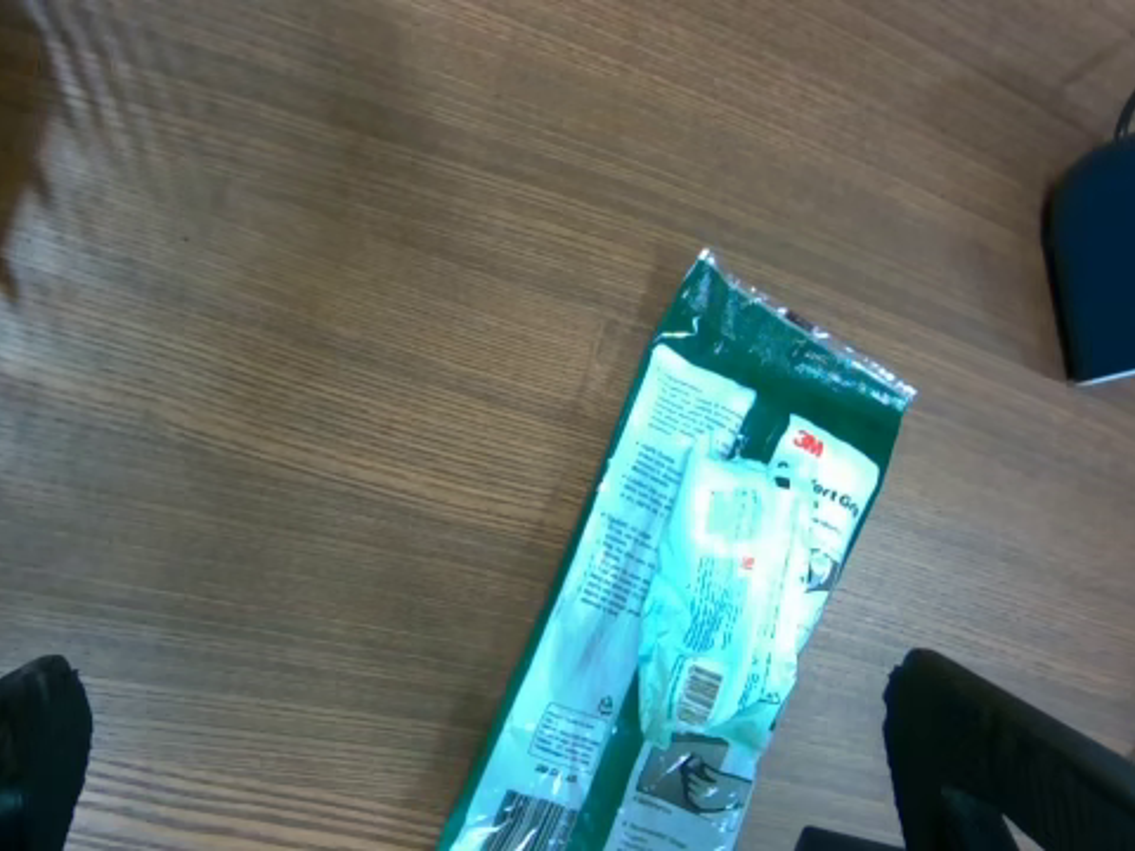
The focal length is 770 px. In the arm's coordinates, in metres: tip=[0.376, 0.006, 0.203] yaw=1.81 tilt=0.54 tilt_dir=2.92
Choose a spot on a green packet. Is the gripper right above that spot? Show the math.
Green packet: at (762, 412)
Going straight down, the gripper lands at: (346, 522)
Gap right in the picture: about 0.180 m
Gap up in the picture: about 0.047 m
Picture right, in the arm's axes = (cos(yaw), sin(yaw)) = (cos(1.81), sin(1.81)) = (-0.237, 0.972)
Picture up, in the arm's axes = (-sin(yaw), cos(yaw)) = (-0.972, -0.237)
Move = gap right * picture right + gap up * picture up = 0.180 * (-0.237, 0.972) + 0.047 * (-0.972, -0.237) = (-0.088, 0.164) m
Target = tip + move = (0.376, 0.006) + (-0.088, 0.164) = (0.288, 0.170) m
Distance to move = sqrt((-0.088)^2 + 0.164^2) = 0.186 m
Lined up (within 0.02 m)? 0.186 >= 0.02, so no
